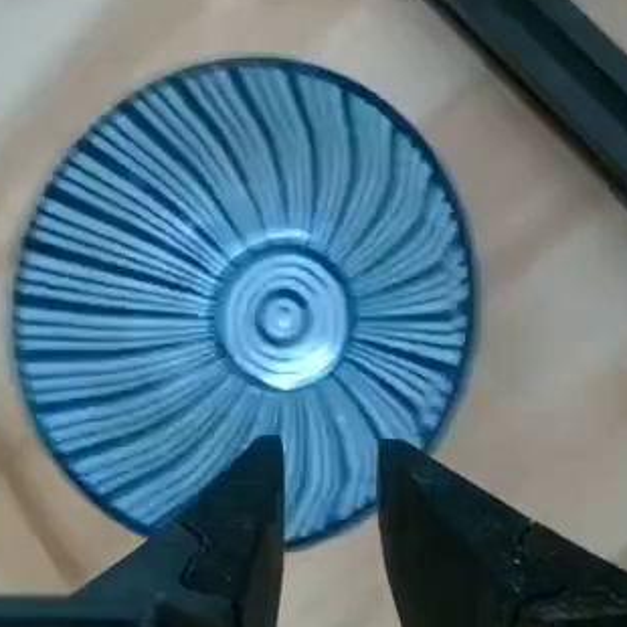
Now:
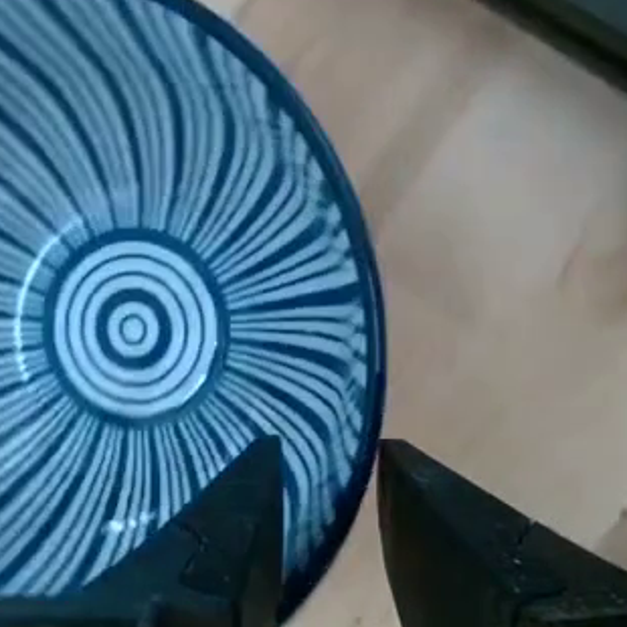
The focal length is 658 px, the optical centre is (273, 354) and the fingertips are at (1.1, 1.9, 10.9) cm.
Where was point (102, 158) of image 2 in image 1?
[292, 194]
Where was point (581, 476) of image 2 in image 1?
[580, 528]
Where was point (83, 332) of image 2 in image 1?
[241, 308]
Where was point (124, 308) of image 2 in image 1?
[282, 301]
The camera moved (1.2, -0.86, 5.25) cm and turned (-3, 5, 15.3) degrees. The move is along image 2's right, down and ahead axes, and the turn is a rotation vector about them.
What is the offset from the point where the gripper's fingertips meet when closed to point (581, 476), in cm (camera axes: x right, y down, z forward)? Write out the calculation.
Match in image 1: (580, 528)
Lens distortion: small
With the camera's turn undone = (580, 528) rotated by (3, -5, -15.3) degrees = (539, 411)
Disparity in y = 411 − 476 = -65 px
Pixels from centre = 411 − 354 = 57 px
Depth = (focal length × move down − pixels from centre × move ahead) / disparity = (658 × (-0.86) − 57 × 5.25) / (-65) = (-565.88 − 299.25) / (-65) = -865.13 / (-65) = 13.3 cm
Right of the camera = (x − centre x) × depth / focal length = (581 − 273) × 13.3 / 658 = 6.2 cm
Down from the camera = (y − centre y) × depth / focal length = (476 − 354) × 13.3 / 658 = 2.5 cm
Offset = (right, down, depth) − fingertips = (6.2, 2.5, 13.3) − (1.1, 1.9, 10.9) = (5.1, 0.6, 2.4) cm
Would the fingertips close on that exact spot? no
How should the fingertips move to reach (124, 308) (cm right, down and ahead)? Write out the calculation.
Match in image 1: (282, 301)
Lens distortion: small
With the camera's turn undone = (282, 301) rotated by (3, -5, -15.3) degrees = (206, 273)
Disparity in x = 206 − 124 = 82 px
Pixels from centre = 206 − 273 = -67 px
Depth = (focal length × move right − pixels from centre × move ahead) / disparity = (658 × 1.2 − (-67) × 5.25) / 82 = (789.6 − (-351.75)) / 82 = 1141.35 / 82 = 13.9 cm
Right of the camera = (x − centre x) × depth / focal length = (124 − 273) × 13.9 / 658 = -3.1 cm
Down from the camera = (y − centre y) × depth / focal length = (308 − 354) × 13.9 / 658 = -1.0 cm
Offset = (right, down, depth) − fingertips = (-3.1, -1.0, 13.9) − (1.1, 1.9, 10.9) = (-4.2, -2.9, 3.0) cm
Would the fingertips close on that exact spot? no
